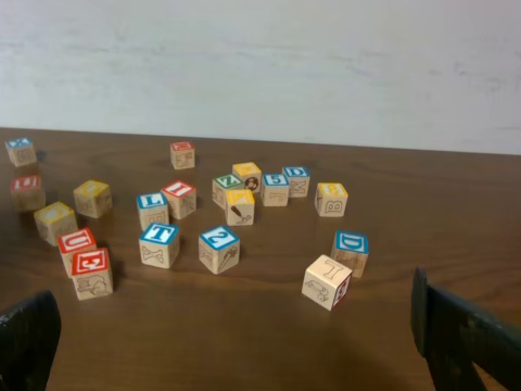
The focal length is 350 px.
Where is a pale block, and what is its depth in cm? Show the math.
Position in the image: (330, 194)
Opposite edges: (331, 183), (331, 216)
Size in the image = 216 - 183 = 33 px
Real size ~ 4.1 cm
Distance = focal length * real size / size in the image = 350 * 4.1 / 33 = 43.5 cm
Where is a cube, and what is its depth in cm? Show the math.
Position in the image: (160, 240)
Opposite edges: (155, 267), (162, 224)
Size in the image = sqrt((162 - 155)**2 + (267 - 224)**2) = 44 px
Real size ~ 4.2 cm
Distance = focal length * real size / size in the image = 350 * 4.2 / 44 = 33.4 cm
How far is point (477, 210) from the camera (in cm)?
45.6
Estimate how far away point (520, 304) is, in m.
0.32
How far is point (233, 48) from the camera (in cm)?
54.8
